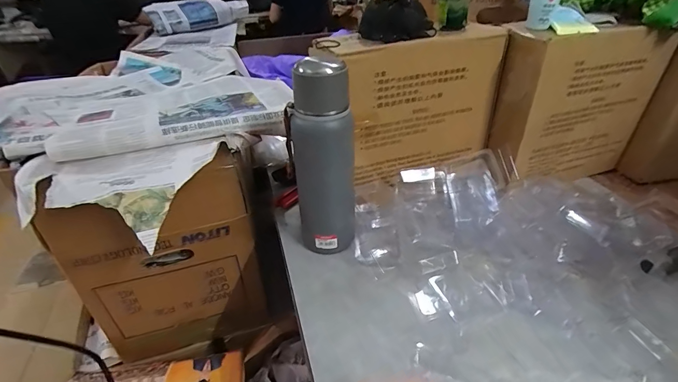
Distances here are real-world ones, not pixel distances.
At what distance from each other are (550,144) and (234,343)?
2.495 feet

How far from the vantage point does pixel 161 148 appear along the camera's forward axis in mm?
526

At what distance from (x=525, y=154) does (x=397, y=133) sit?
0.225 meters

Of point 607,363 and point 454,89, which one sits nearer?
point 607,363

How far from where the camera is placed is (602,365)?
0.389 m

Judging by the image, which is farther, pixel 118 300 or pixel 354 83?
pixel 118 300

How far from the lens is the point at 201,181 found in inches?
22.97

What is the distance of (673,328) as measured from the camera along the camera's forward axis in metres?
0.426

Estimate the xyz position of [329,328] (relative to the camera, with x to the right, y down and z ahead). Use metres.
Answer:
(-0.011, 0.170, 0.441)

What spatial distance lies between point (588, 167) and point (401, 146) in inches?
15.36

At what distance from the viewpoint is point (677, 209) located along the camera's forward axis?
0.568 metres

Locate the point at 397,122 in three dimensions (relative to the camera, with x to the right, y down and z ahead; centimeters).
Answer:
(9.3, -10.9, 56.5)

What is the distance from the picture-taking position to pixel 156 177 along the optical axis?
0.481m

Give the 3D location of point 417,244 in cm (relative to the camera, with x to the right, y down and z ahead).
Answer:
(11.8, 8.0, 53.7)

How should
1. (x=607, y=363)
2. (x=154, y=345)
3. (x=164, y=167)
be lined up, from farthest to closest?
(x=154, y=345), (x=164, y=167), (x=607, y=363)

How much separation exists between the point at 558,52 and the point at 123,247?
29.27 inches

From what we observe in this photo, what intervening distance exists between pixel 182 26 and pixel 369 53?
1.120m

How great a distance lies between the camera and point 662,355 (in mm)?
394

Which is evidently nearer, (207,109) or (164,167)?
(164,167)

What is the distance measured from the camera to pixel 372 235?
0.555m

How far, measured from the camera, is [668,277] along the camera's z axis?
18.85 inches

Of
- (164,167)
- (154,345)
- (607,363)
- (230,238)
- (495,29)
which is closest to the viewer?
(607,363)

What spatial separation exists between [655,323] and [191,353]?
81.9 centimetres
